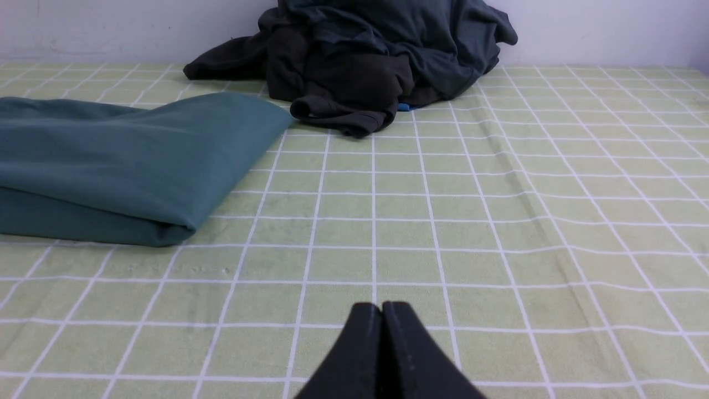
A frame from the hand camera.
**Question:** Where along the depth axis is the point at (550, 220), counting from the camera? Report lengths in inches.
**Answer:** 16.2 in from the camera.

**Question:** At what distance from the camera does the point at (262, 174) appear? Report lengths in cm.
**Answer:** 46.9 cm, roughly.

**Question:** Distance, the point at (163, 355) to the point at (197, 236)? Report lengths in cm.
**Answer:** Around 11.4 cm.

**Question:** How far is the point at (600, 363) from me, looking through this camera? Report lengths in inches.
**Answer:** About 11.5 in.

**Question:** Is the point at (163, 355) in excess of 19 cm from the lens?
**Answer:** Yes.

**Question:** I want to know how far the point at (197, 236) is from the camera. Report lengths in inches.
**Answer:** It's about 15.3 in away.

